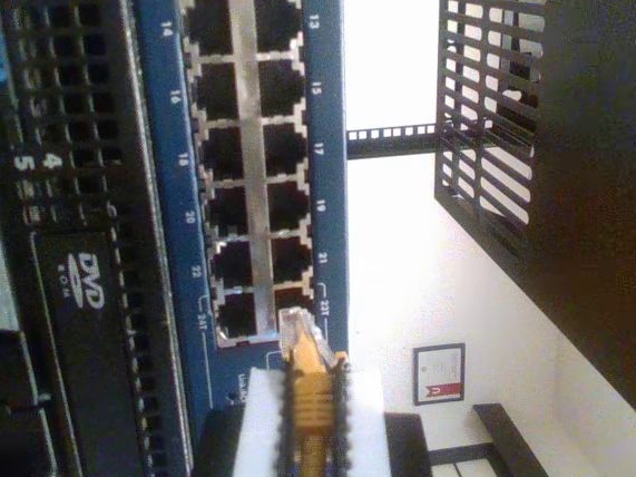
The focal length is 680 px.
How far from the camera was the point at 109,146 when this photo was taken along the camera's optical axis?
0.138m

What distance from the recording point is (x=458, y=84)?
1.761 feet

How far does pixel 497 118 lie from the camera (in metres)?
0.452

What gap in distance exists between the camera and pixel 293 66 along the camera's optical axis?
0.148 m

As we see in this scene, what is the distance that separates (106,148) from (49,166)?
0.038 feet

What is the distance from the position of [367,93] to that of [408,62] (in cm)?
16.3

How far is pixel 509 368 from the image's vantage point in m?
3.950

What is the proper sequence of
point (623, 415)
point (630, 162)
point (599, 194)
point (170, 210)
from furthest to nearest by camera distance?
point (623, 415)
point (599, 194)
point (630, 162)
point (170, 210)

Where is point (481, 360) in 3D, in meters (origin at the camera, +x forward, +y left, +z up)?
(3.888, -0.936, -0.698)

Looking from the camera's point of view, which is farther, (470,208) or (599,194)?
(470,208)

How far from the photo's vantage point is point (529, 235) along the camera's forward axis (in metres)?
0.418

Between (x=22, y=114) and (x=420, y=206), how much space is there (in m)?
3.253

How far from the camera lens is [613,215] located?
32.3 cm

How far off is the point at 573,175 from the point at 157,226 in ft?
0.890

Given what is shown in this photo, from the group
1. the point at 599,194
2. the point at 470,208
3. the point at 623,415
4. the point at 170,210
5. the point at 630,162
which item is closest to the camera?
the point at 170,210

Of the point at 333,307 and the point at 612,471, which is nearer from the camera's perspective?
the point at 333,307

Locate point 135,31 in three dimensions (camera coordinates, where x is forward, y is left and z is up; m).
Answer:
(0.136, 0.036, 0.041)

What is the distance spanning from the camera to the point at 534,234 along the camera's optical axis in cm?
41.1

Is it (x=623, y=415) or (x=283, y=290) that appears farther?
(x=623, y=415)

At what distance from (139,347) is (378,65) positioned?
2.132 meters

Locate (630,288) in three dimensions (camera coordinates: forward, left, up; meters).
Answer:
(0.314, -0.144, -0.023)

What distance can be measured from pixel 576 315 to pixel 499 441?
3749 mm

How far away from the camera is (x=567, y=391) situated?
3.875 metres
